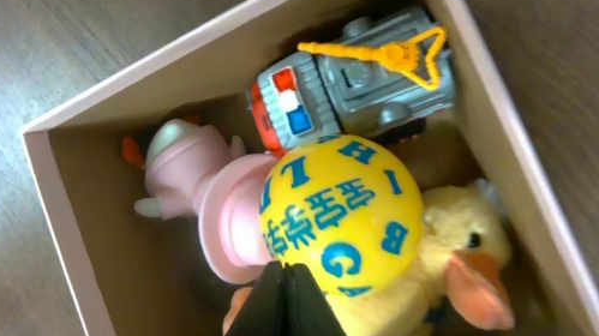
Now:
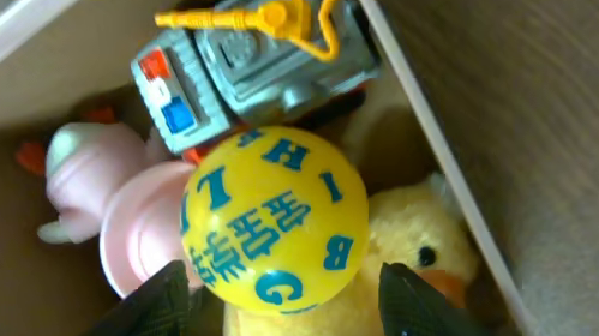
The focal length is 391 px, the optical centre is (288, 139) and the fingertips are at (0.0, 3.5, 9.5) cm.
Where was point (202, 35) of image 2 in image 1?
[324, 62]
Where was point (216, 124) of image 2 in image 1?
[327, 129]
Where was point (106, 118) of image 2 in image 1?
[195, 121]
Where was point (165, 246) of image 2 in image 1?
[255, 221]
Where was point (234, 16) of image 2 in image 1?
[362, 50]
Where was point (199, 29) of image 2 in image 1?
[327, 57]
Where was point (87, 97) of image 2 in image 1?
[181, 105]
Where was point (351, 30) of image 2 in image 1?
[444, 71]
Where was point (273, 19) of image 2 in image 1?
[393, 56]
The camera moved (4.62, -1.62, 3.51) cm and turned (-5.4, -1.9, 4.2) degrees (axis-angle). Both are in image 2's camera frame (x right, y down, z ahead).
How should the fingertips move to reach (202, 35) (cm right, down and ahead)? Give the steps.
Match in image 1: (324, 62)
Lens distortion: small
With the camera's turn undone = (324, 62) rotated by (5.4, 1.9, -4.2) degrees = (331, 20)
Disparity in x = 331 - 202 = 129 px
Pixels from centre = 331 - 288 = 43 px
Depth = (focal length · move right - pixels from centre · move ahead) / disparity = (391 · 4.62 - 43 · 3.51) / 129 = (1806.42 - 150.93) / 129 = 1655.49 / 129 = 12.8 cm
Right of the camera = (x - centre x) · depth / focal length = (202 - 288) · 12.8 / 391 = -2.8 cm
Down from the camera = (y - centre y) · depth / focal length = (35 - 139) · 12.8 / 391 = -3.4 cm
From the fingertips = (right, down, depth) - fingertips = (-2.8, -3.4, 12.8) - (0.0, 3.5, 9.5) = (-2.8, -6.9, 3.3) cm
Would the fingertips close on that exact spot? no
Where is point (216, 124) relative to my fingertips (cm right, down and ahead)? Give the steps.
Match in image 1: (327, 129)
Lens distortion: small
With the camera's turn undone = (327, 129) rotated by (5.4, 1.9, -4.2) degrees = (338, 88)
Disparity in x = 338 - 216 = 122 px
Pixels from centre = 338 - 288 = 50 px
Depth = (focal length · move right - pixels from centre · move ahead) / disparity = (391 · 4.62 - 50 · 3.51) / 122 = (1806.42 - 175.5) / 122 = 1630.92 / 122 = 13.4 cm
Right of the camera = (x - centre x) · depth / focal length = (216 - 288) · 13.4 / 391 = -2.5 cm
Down from the camera = (y - centre y) · depth / focal length = (124 - 139) · 13.4 / 391 = -0.5 cm
From the fingertips = (right, down, depth) - fingertips = (-2.5, -0.5, 13.4) - (0.0, 3.5, 9.5) = (-2.5, -4.0, 3.9) cm
Would the fingertips close on that exact spot? no
